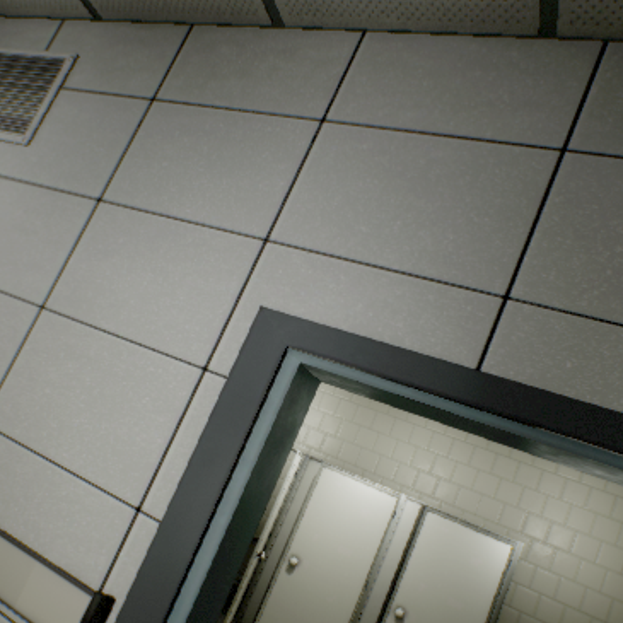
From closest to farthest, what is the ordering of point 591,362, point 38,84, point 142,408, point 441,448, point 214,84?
1. point 591,362
2. point 142,408
3. point 214,84
4. point 38,84
5. point 441,448

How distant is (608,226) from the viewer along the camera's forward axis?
5.04 feet

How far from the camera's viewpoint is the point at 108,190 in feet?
7.51

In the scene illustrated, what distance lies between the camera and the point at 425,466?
20.4 ft

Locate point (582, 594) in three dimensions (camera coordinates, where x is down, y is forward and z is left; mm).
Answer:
(2874, 5160, -2748)

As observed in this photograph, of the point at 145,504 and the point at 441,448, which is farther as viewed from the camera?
the point at 441,448

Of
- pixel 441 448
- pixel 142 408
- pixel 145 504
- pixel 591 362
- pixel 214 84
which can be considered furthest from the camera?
pixel 441 448

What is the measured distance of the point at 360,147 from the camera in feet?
6.37

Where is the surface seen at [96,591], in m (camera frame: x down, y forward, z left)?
(0.84, 1.53, 0.64)

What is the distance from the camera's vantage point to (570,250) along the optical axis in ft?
5.06

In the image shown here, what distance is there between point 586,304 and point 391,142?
0.83 metres

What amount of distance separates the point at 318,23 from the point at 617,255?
139cm

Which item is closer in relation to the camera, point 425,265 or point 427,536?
point 425,265

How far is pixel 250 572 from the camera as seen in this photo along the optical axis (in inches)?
186

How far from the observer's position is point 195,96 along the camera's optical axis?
234 centimetres

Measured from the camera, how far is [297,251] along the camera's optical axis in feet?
6.07

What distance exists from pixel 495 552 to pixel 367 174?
13.0ft

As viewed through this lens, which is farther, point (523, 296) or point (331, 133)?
point (331, 133)

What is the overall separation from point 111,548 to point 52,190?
5.07 ft

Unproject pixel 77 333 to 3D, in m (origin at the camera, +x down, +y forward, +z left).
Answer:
(0.09, 2.03, 0.87)

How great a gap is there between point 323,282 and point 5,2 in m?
2.40

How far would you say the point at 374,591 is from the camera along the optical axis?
4.73 meters

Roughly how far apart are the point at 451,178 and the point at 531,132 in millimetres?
265
